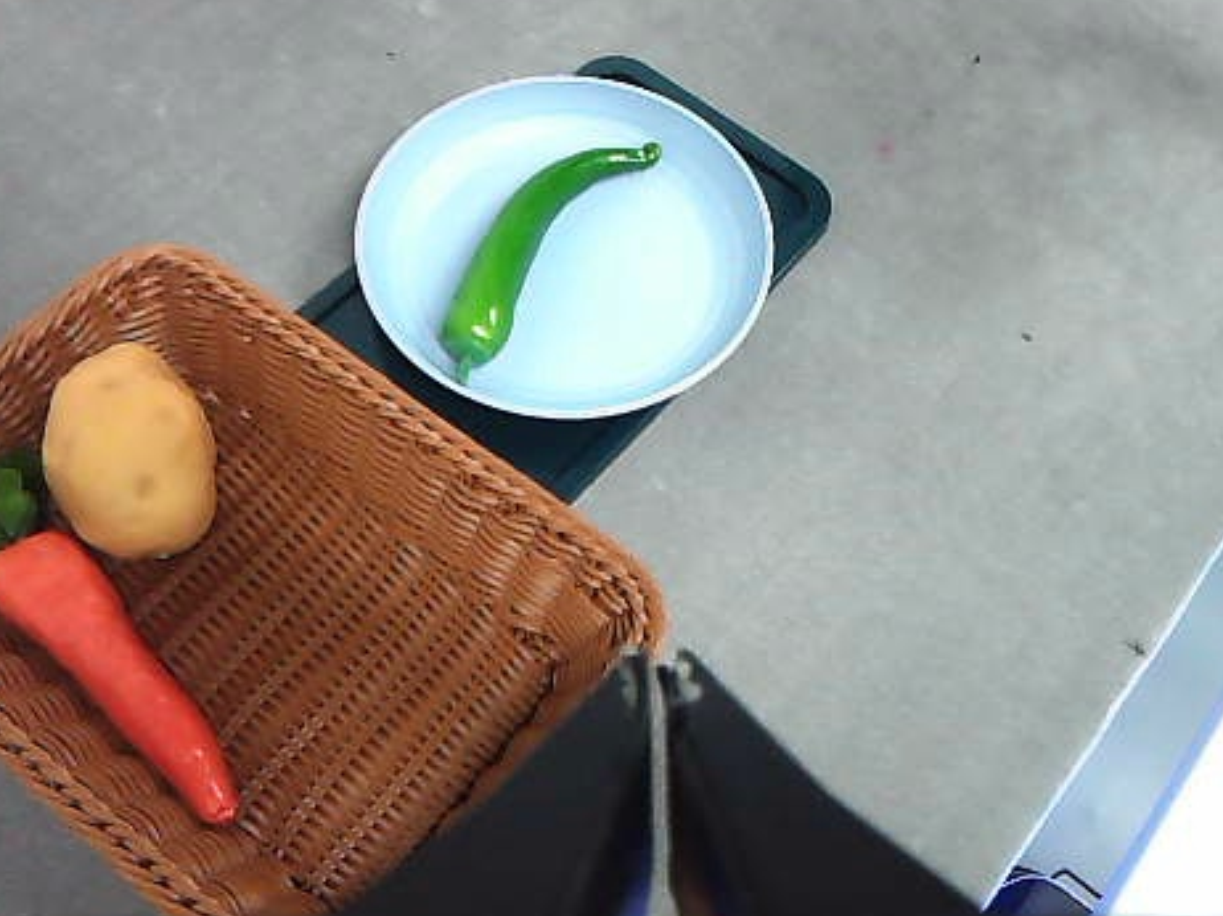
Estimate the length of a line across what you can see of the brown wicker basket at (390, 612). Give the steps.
Actual size ≈ 19.1 cm
Edge pixels: (35, 790), (400, 396)
Size in pixels = √((400 − 35)² + (790 − 396)²) = 537 px
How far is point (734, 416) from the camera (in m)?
0.56
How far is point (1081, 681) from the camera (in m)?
0.51
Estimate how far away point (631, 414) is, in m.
0.56
